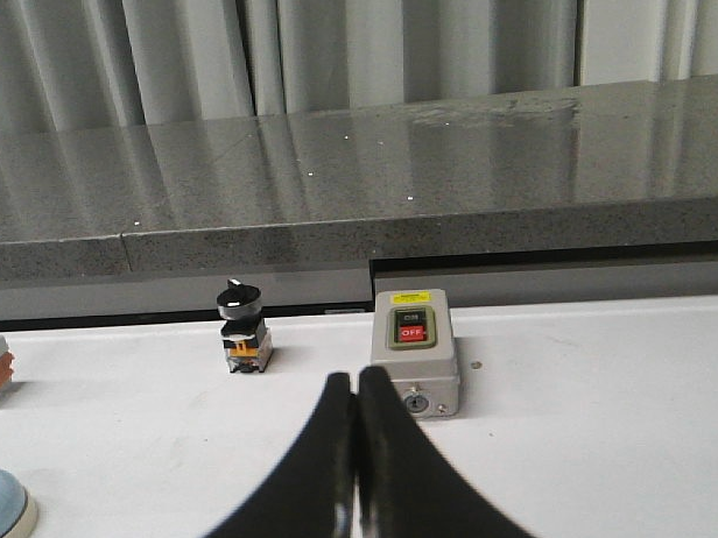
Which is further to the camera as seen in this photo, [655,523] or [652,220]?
[652,220]

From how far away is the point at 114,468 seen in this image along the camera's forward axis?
384 mm

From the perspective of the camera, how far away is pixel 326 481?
0.245ft

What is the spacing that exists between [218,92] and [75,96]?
11.47 inches

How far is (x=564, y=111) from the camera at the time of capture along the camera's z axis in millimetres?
834

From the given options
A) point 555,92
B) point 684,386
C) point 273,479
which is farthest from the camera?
point 555,92

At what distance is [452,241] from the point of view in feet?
1.62

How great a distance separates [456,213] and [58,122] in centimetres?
95.7

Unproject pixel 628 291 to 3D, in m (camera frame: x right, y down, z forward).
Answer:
(0.240, 0.020, 0.517)

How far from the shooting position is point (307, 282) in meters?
0.54

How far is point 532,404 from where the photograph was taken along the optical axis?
0.40m

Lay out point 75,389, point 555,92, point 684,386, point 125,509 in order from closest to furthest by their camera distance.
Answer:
1. point 125,509
2. point 684,386
3. point 75,389
4. point 555,92

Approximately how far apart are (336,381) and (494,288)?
1.446 feet

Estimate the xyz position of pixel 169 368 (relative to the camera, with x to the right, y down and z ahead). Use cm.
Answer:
(-16.0, 8.4, 48.7)

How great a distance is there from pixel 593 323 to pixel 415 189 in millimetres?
202

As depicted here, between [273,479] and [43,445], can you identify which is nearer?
[273,479]

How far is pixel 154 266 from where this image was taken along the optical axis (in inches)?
20.75

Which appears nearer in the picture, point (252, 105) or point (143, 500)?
point (143, 500)

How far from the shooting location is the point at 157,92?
1.09 meters

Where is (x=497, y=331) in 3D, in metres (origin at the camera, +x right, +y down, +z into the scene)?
(0.117, 0.053, 0.488)

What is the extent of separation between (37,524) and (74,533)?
0.03 m

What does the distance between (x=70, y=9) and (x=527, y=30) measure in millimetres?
834

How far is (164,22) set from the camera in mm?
1050
